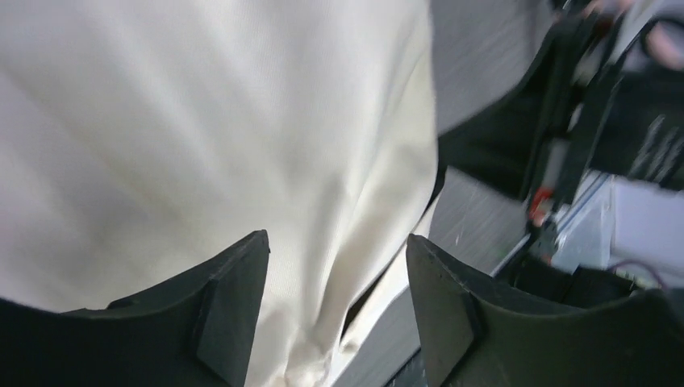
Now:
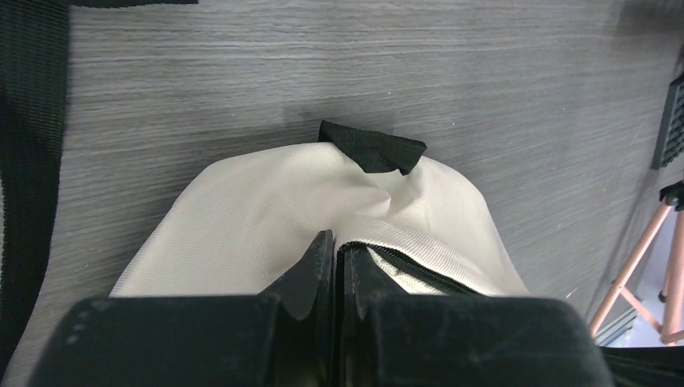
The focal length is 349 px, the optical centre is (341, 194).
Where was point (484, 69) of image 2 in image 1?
out of view
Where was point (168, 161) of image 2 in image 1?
out of view
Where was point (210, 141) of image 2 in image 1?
out of view
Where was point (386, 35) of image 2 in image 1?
out of view
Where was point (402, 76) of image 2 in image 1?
out of view
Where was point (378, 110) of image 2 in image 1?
out of view
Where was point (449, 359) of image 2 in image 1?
on the gripper
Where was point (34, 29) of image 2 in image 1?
out of view
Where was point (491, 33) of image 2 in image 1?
out of view
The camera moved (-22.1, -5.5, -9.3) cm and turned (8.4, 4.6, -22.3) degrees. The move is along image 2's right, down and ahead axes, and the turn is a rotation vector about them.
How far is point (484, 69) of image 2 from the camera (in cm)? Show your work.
Same point in image 1: out of view, so can't triangulate
Depth ≈ 26.8 cm
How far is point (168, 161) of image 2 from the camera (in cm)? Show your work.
Same point in image 1: out of view, so can't triangulate
Depth ≈ 17.8 cm
